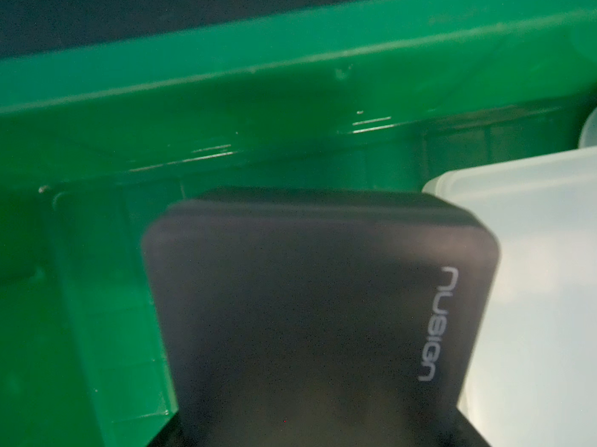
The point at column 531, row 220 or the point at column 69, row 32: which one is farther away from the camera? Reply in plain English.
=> That would be the point at column 69, row 32.
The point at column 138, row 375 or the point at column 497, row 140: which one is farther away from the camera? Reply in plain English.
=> That would be the point at column 138, row 375.
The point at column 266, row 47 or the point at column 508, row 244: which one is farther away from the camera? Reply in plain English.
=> That would be the point at column 508, row 244.
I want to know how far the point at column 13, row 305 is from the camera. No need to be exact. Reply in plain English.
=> About 12 cm.
